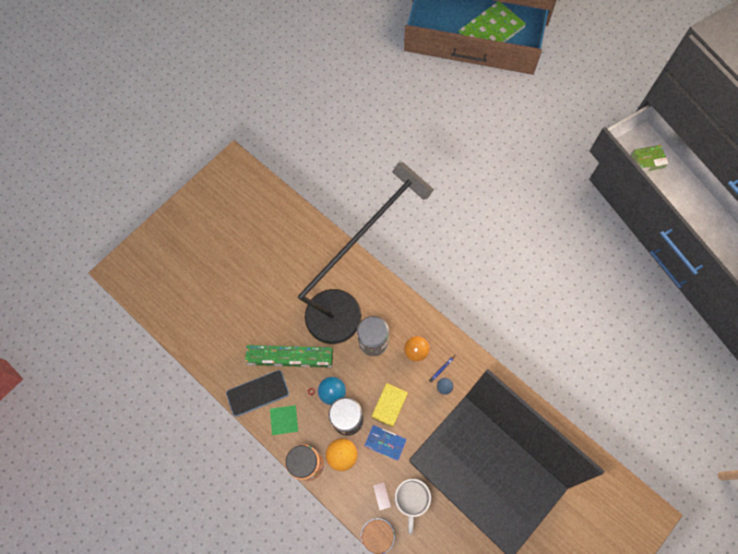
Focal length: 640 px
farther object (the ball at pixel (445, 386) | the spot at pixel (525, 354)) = spot at pixel (525, 354)
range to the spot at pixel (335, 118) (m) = 2.54
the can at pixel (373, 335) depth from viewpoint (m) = 1.47
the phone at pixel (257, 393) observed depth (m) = 1.54
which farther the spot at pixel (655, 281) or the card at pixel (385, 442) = spot at pixel (655, 281)
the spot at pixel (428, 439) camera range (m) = 1.49
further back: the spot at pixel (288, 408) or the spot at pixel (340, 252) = spot at pixel (288, 408)
